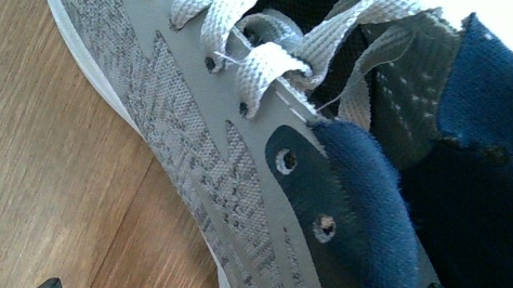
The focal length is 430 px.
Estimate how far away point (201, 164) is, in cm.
10.5
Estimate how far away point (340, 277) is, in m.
0.078
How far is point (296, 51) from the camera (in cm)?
8.6
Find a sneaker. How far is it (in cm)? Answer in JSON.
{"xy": [290, 83], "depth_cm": 8.4}
